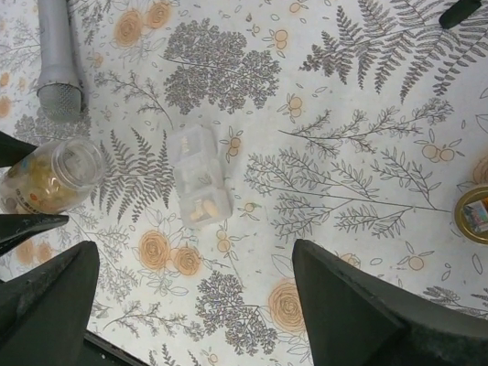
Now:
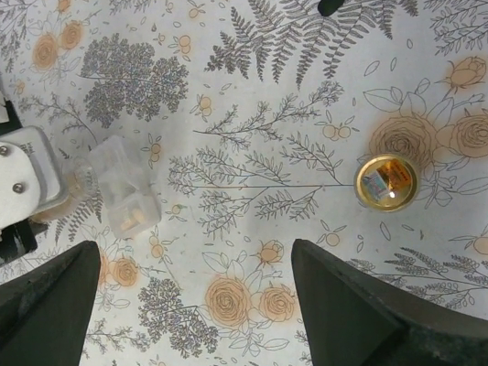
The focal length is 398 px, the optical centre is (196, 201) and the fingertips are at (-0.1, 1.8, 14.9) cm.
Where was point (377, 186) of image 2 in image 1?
[479, 218]
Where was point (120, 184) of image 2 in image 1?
[194, 173]
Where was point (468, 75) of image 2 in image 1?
out of view
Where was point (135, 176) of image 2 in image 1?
[212, 168]
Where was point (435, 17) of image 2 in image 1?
out of view
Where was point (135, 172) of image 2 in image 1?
[212, 164]
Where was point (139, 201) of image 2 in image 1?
[214, 194]
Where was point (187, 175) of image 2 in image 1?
[265, 174]
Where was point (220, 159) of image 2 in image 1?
[303, 163]
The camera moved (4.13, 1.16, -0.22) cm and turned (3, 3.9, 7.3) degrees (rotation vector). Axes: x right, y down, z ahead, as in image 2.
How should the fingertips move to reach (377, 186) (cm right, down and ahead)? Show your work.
In image 1: (479, 218)
Lens distortion: small
Without the rotation = (479, 218) rotated by (-3, -3.9, -7.3) degrees = (442, 205)
Parallax in x = 442 - 377 = 65 px
Pixels from centre = 442 - 196 = 246 px
Depth = (focal length * move right - pixels from centre * move ahead) / parallax = (398 * 4.13 - 246 * (-0.22)) / 65 = (1643.74 - (-54.12)) / 65 = 1697.86 / 65 = 26.1 cm
Right of the camera = (x - centre x) * depth / focal length = (377 - 196) * 26.1 / 398 = 11.9 cm
Down from the camera = (y - centre y) * depth / focal length = (186 - 201) * 26.1 / 398 = -1.0 cm
Offset = (right, down, depth) - fingertips = (11.9, -1.0, 26.1) - (-0.1, 1.8, 14.9) = (12.0, -2.8, 11.2) cm
Between the fingers? no
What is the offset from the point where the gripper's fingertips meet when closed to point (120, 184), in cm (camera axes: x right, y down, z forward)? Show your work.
In image 1: (194, 173)
Lens distortion: small
Without the rotation = (194, 173) rotated by (-3, -3.9, -7.3) degrees = (165, 196)
Parallax in x = 165 - 120 = 45 px
Pixels from centre = 165 - 196 = -31 px
Depth = (focal length * move right - pixels from centre * move ahead) / parallax = (398 * 4.13 - (-31) * (-0.22)) / 45 = (1643.74 - 6.82) / 45 = 1636.92 / 45 = 36.4 cm
Right of the camera = (x - centre x) * depth / focal length = (120 - 196) * 36.4 / 398 = -7.0 cm
Down from the camera = (y - centre y) * depth / focal length = (184 - 201) * 36.4 / 398 = -1.6 cm
Offset = (right, down, depth) - fingertips = (-7.0, -1.6, 36.4) - (-0.1, 1.8, 14.9) = (-6.9, -3.4, 21.5) cm
Between the fingers? no
